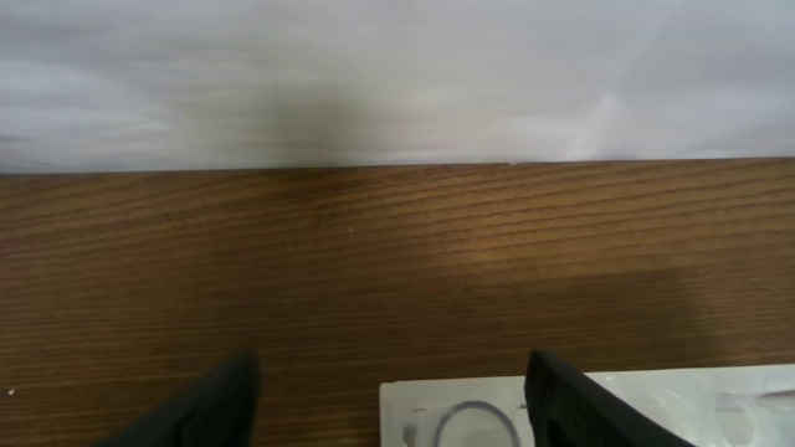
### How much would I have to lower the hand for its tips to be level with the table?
around 114 mm

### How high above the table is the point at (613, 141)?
around 18 mm

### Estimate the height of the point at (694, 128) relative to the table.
around 28 mm

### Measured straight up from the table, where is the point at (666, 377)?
around 0 mm

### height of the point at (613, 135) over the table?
around 25 mm

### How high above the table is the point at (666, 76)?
around 70 mm

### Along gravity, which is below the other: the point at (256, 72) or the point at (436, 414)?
the point at (436, 414)

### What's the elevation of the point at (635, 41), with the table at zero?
around 91 mm

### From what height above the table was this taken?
around 217 mm

